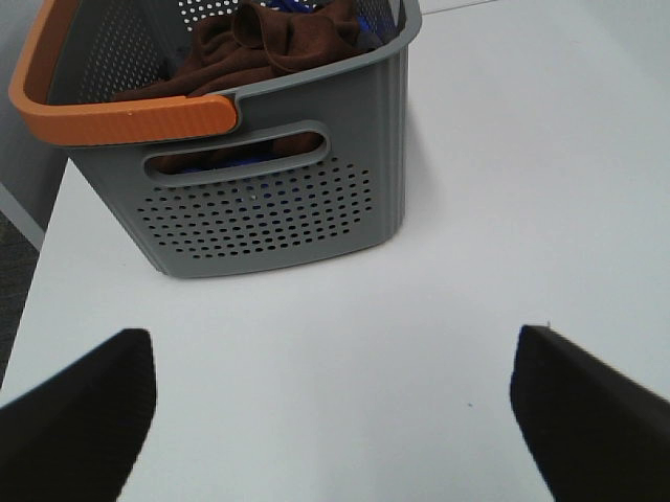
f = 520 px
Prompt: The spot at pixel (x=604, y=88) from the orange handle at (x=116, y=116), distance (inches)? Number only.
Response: 19.3

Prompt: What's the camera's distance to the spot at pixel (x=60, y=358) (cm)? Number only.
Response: 42.2

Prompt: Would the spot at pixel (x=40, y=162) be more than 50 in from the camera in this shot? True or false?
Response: false

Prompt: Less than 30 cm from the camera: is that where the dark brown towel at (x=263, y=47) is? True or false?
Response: false

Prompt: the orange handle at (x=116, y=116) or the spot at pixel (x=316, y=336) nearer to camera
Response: orange handle at (x=116, y=116)

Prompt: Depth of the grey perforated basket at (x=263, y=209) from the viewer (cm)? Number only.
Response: 37.8

